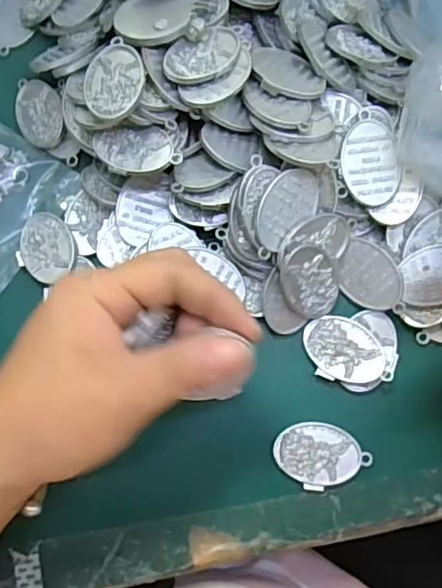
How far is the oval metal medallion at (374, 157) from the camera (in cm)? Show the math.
Opposite edges: (370, 116), (370, 207)
Actual size ≈ 4.6 cm
Size in the image = 207 - 116 = 91 px
Focal length ≈ 570 px
Distance = focal length × actual size / size in the image = 570 × 4.6 / 91 = 28.8 cm
